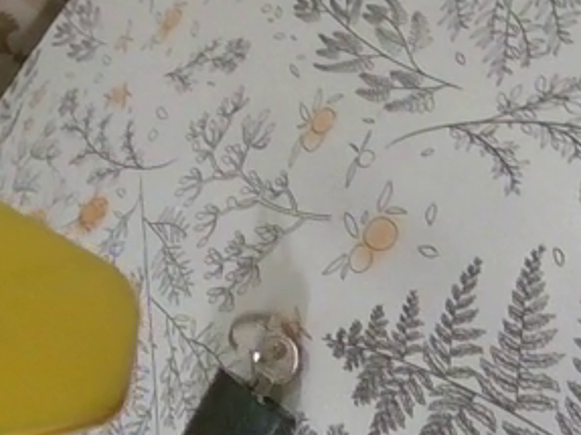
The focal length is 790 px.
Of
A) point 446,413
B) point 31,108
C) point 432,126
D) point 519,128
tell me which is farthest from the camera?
point 31,108

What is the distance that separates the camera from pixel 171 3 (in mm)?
405

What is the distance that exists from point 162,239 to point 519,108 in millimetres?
153

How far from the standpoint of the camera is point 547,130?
0.234m

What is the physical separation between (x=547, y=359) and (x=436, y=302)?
0.120 ft

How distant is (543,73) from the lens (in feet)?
0.795

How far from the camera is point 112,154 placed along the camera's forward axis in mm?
380

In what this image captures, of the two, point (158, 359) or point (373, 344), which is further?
point (158, 359)

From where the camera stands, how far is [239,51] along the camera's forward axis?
346 mm

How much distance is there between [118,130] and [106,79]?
44 mm

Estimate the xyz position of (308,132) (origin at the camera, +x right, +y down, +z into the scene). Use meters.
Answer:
(0.006, -0.032, 0.297)

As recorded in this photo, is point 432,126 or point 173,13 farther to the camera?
point 173,13

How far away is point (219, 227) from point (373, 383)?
9.9cm

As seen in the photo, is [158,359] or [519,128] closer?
[519,128]

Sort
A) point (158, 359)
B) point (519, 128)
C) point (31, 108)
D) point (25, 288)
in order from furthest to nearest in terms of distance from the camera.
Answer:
point (31, 108), point (158, 359), point (519, 128), point (25, 288)

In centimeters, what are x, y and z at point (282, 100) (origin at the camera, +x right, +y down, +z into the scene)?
(-0.4, -4.6, 31.4)

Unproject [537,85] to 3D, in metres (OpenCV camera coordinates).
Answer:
(0.072, -0.039, 0.242)

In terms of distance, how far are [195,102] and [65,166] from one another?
9.6 cm

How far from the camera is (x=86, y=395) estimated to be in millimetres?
63

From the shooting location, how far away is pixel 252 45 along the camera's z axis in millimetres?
342

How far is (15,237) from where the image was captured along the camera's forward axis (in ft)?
0.202

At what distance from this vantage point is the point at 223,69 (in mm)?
348

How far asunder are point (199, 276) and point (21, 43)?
350 mm
